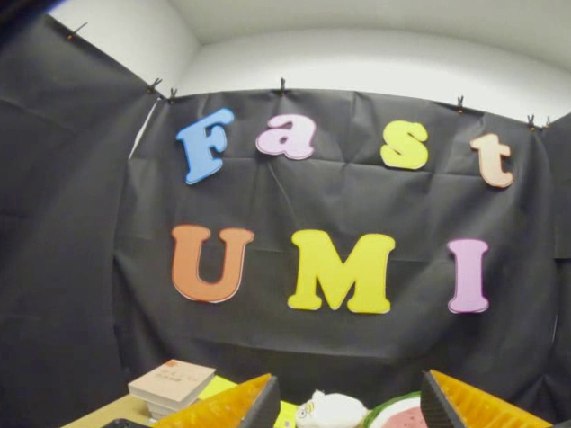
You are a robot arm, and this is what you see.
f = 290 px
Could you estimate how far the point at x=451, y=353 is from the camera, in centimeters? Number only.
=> 76.1
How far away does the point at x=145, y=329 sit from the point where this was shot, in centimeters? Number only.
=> 98.3
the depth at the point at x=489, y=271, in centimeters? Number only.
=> 81.9
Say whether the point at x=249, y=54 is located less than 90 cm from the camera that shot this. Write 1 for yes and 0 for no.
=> 0
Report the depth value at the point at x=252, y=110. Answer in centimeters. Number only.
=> 120.6
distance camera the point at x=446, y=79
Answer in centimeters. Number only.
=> 110.5
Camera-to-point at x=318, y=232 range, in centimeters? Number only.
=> 97.9
